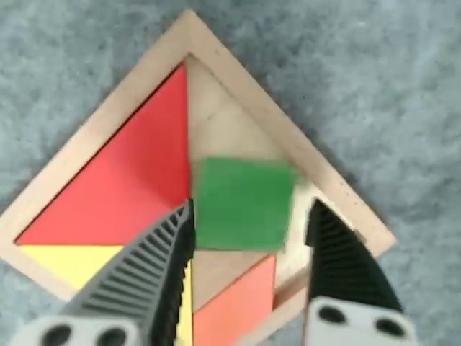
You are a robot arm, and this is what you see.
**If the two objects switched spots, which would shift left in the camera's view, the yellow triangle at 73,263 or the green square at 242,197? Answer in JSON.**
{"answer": "the green square"}

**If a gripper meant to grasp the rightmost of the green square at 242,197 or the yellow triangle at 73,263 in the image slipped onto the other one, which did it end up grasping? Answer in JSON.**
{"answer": "the yellow triangle"}

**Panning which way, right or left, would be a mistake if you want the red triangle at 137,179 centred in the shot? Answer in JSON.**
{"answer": "right"}

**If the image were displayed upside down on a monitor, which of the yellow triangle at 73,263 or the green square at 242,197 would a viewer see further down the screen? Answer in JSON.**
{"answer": "the green square"}

